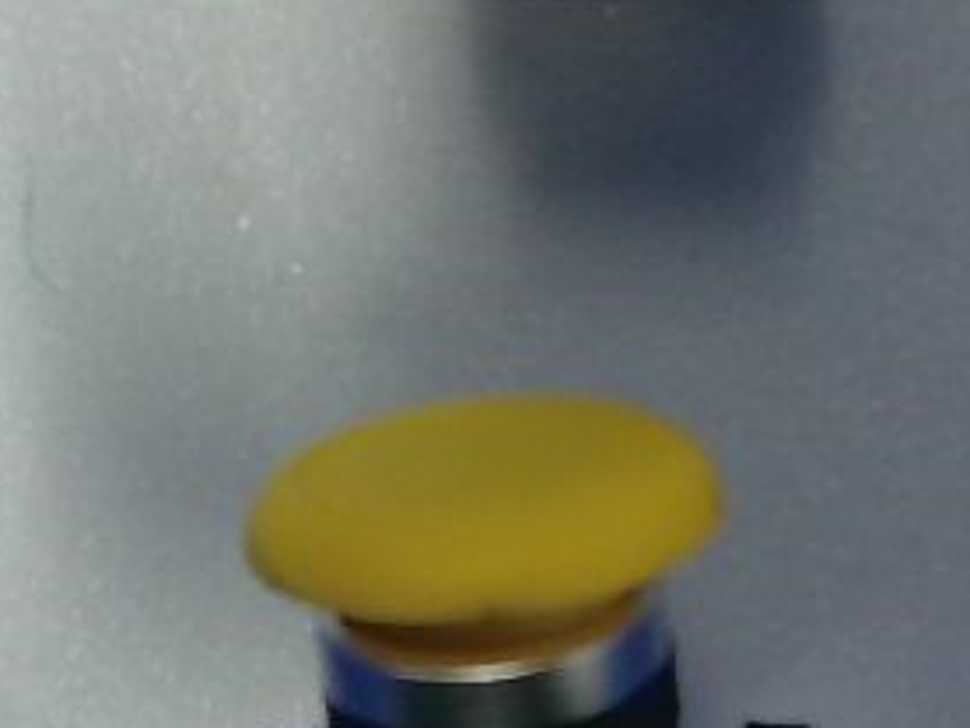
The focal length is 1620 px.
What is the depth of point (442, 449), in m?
0.146
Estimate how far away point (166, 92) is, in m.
0.180
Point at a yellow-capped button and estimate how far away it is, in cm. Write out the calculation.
Pixel: (474, 512)
Opposite edges: (252, 534), (719, 491)
Apparent size = sqrt((719 - 252)^2 + (534 - 491)^2) = 469 px
Real size ≈ 4.0 cm
Distance = focal length * real size / apparent size = 1620 * 4.0 / 469 = 13.8 cm
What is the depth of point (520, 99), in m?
0.179
